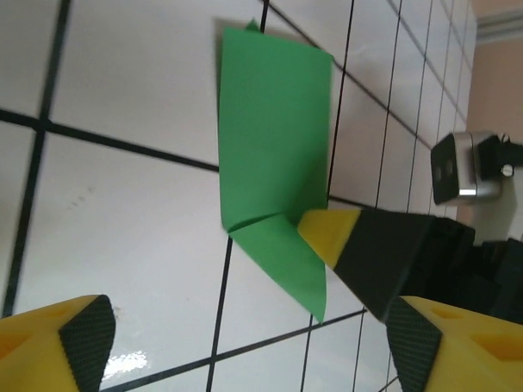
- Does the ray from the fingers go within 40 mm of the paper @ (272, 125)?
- yes
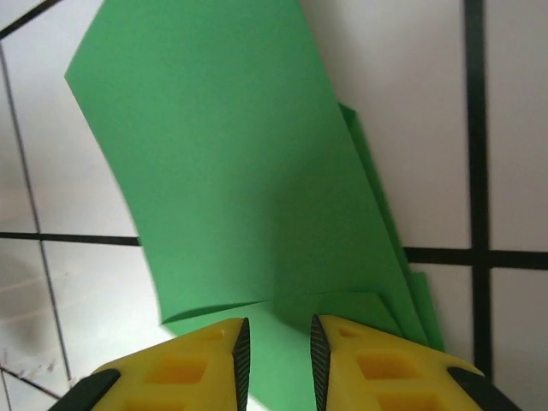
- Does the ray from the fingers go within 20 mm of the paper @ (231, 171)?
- no
